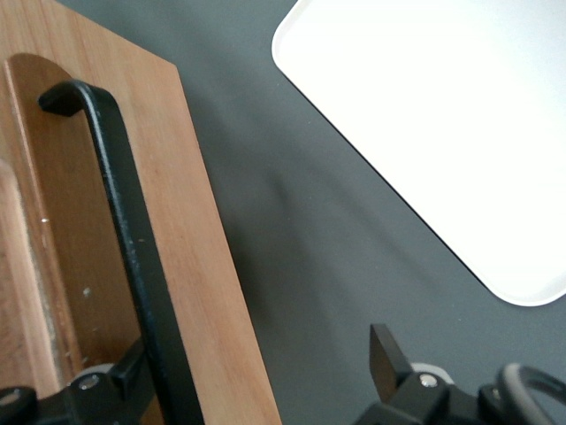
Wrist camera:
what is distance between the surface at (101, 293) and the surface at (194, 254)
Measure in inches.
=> 2.5 inches
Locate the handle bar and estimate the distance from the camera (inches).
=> (133, 239), 4.9 inches
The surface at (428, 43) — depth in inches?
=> 12.8 inches
